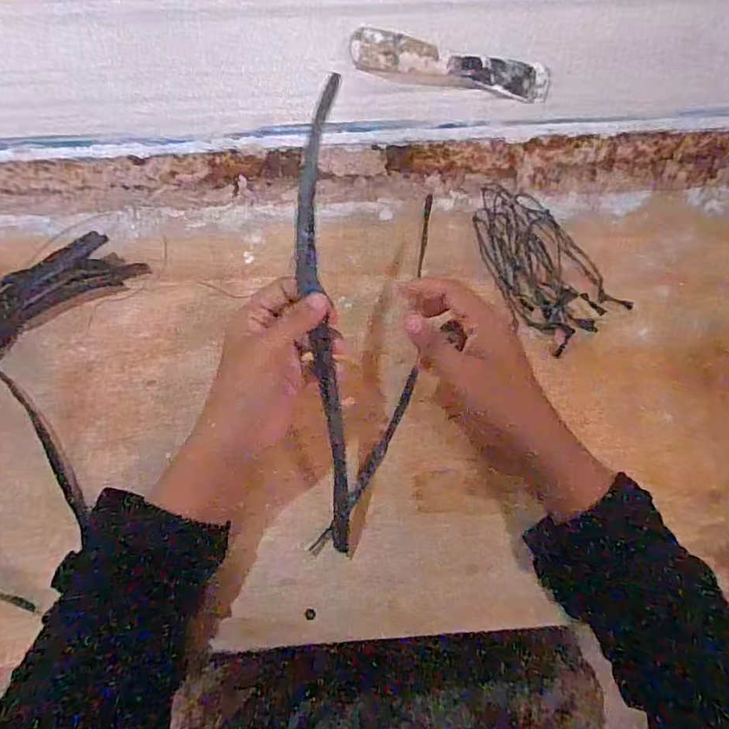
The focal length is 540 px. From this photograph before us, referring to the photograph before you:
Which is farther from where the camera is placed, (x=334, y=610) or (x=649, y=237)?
(x=649, y=237)

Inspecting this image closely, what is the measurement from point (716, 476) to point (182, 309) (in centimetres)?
45.8

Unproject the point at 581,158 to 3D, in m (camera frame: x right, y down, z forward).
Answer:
(0.204, -0.193, 0.505)

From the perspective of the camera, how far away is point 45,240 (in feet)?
1.622

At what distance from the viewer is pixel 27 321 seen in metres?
0.456

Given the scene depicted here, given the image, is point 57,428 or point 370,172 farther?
point 370,172

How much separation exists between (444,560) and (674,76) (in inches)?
22.42

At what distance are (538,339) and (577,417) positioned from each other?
0.239 feet

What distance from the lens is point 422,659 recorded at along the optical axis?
1.231 ft

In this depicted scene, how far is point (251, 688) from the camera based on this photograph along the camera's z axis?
1.147 ft

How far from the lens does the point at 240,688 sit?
34.8cm

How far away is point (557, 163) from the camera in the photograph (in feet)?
1.672

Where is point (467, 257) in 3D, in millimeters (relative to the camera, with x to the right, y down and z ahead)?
(94, -96, 485)

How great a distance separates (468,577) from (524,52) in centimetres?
53.9

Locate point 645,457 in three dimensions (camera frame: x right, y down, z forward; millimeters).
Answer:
(223, 74, 415)

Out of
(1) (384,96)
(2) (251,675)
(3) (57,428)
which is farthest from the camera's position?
(1) (384,96)

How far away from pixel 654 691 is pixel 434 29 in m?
0.614

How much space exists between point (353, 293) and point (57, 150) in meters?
0.269

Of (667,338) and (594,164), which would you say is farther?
(594,164)

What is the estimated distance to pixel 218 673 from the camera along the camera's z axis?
0.350 metres

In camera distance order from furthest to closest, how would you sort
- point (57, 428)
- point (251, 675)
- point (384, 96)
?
1. point (384, 96)
2. point (57, 428)
3. point (251, 675)

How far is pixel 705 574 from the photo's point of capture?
0.343 m

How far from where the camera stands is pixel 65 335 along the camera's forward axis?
45.9 centimetres
